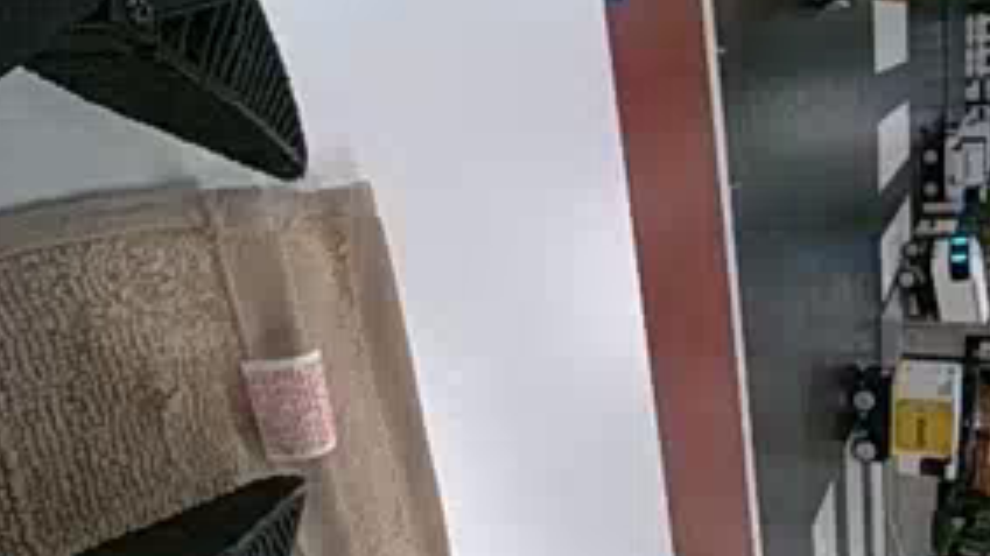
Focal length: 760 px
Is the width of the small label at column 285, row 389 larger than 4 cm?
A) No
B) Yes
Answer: A)
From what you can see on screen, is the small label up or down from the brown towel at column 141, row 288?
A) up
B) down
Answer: B)
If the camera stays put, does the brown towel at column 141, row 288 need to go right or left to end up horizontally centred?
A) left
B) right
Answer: B)
